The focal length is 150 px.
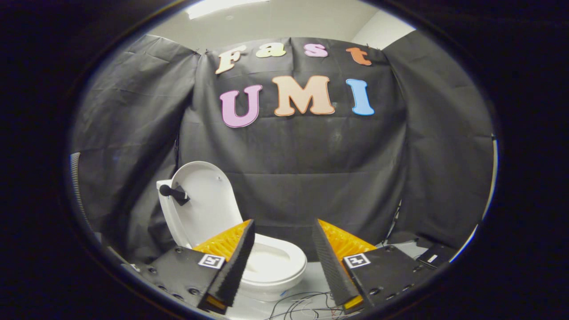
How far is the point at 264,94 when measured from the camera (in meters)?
0.775

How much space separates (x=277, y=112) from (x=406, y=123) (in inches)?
35.69

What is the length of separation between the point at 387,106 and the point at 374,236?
105.9 cm

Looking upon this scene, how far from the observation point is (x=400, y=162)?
767 millimetres

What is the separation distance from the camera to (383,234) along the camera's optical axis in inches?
31.71

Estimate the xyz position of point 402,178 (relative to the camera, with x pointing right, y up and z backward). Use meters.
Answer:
(0.800, -0.096, -0.777)

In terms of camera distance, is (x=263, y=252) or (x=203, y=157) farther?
(x=203, y=157)

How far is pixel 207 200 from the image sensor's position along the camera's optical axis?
0.550 m

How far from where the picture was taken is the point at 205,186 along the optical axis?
563 millimetres

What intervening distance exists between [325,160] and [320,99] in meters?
0.408

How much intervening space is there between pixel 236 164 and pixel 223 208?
1.092ft

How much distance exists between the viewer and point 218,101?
0.831 m

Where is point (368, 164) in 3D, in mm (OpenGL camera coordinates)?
(502, 12, -807)

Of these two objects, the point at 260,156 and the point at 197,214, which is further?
the point at 260,156

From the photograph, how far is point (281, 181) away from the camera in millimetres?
843

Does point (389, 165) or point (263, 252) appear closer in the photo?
point (263, 252)

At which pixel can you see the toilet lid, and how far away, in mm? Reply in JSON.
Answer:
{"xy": [205, 200], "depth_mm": 542}

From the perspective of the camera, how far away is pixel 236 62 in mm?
771
